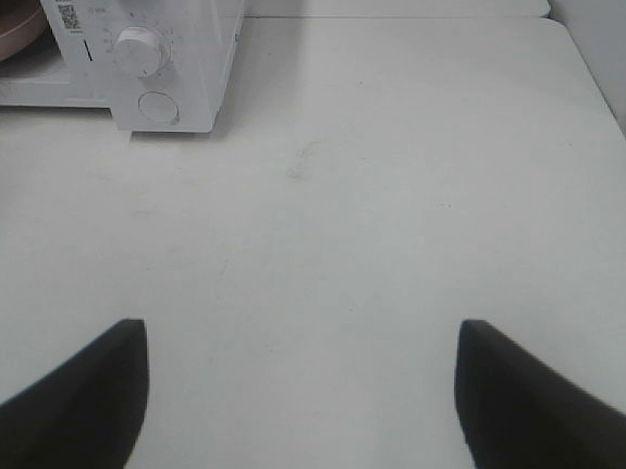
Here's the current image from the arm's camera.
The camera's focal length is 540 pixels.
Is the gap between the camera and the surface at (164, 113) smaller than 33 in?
yes
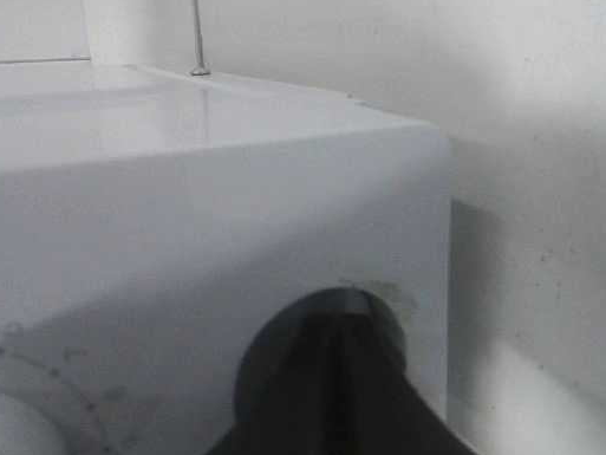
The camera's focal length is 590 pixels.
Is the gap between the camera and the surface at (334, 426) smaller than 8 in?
yes
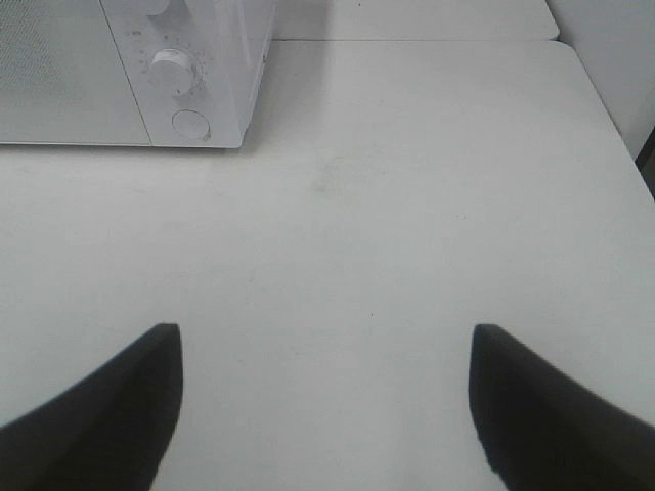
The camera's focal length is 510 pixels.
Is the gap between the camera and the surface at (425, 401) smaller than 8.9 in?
no
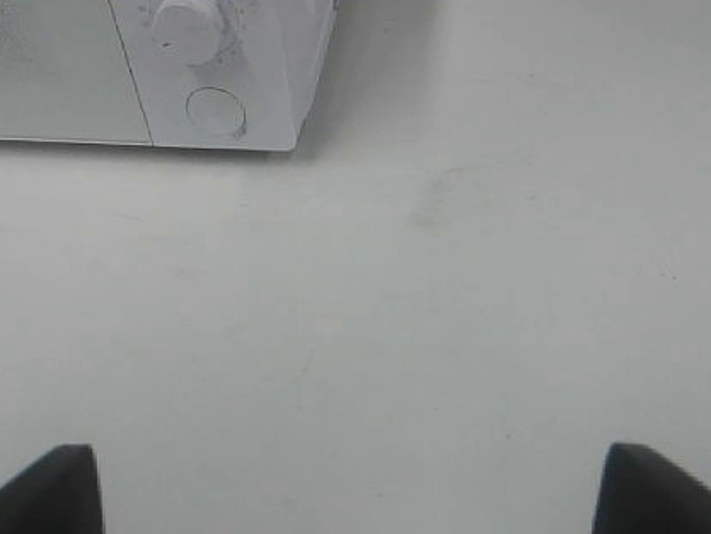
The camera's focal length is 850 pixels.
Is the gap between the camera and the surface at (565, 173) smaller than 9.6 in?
no
